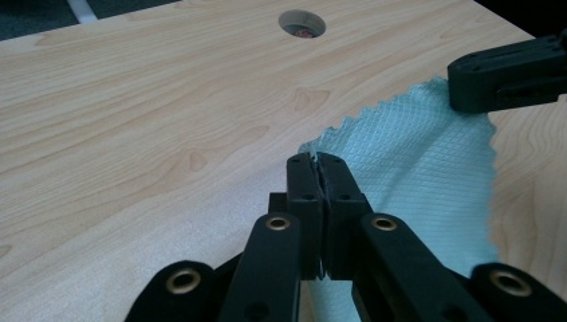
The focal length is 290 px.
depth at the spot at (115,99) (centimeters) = 21.4
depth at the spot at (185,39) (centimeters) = 26.2
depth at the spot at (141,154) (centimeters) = 19.2
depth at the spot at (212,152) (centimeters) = 20.1
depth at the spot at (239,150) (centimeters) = 20.4
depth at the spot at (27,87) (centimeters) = 20.8
